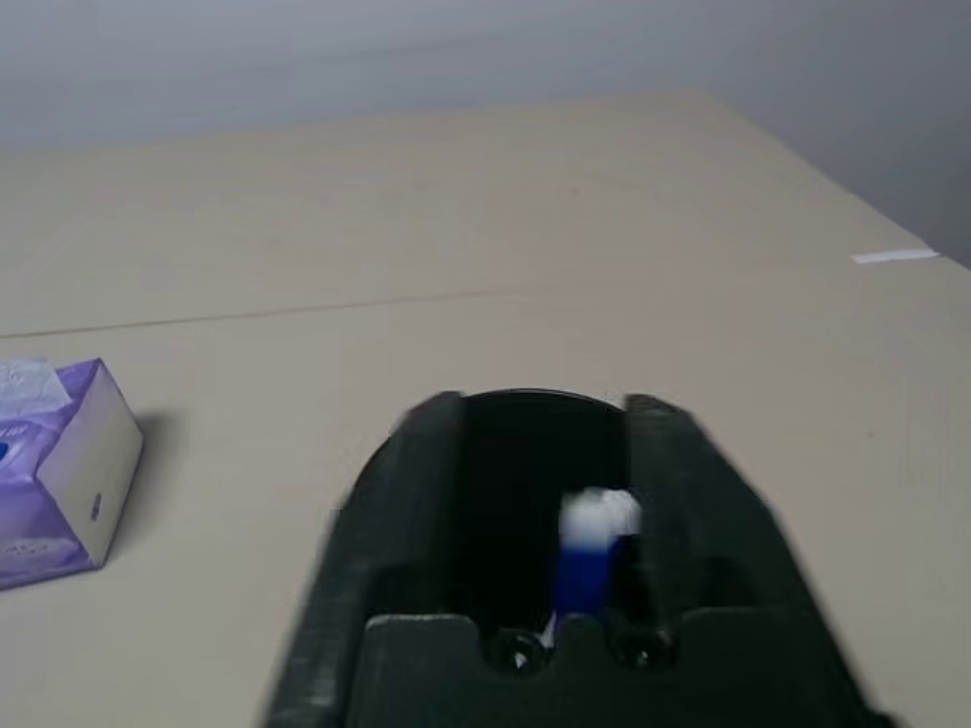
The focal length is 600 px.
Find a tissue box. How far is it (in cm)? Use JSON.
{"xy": [53, 464], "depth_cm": 26.0}
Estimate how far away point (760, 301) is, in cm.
41.4
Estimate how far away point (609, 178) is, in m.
0.629
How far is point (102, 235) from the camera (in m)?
0.638
